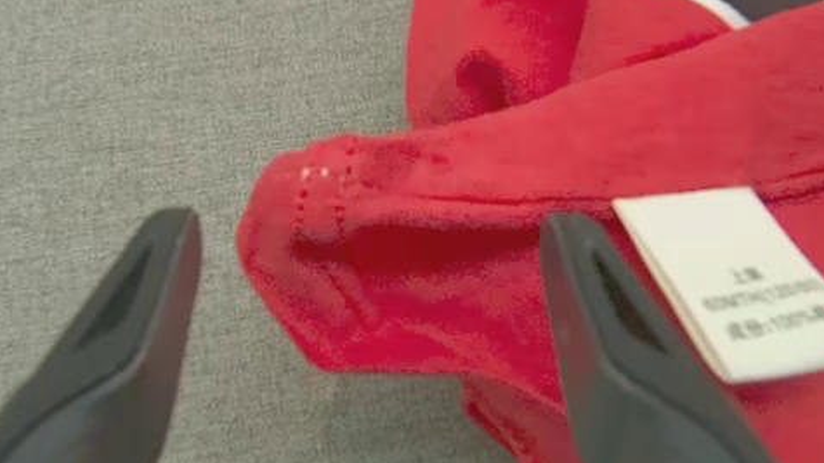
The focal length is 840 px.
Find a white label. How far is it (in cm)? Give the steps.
Pixel: (743, 281)
Edges: (690, 192), (802, 375)
Size in pixels = sqrt((802 - 690)^2 + (375 - 192)^2) = 215 px
True size: about 3.2 cm
Distance from the camera = focal length * true size / size in pixels = 840 * 3.2 / 215 = 12.5 cm
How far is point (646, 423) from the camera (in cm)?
7.6
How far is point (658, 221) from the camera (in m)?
0.13
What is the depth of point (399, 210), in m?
0.12
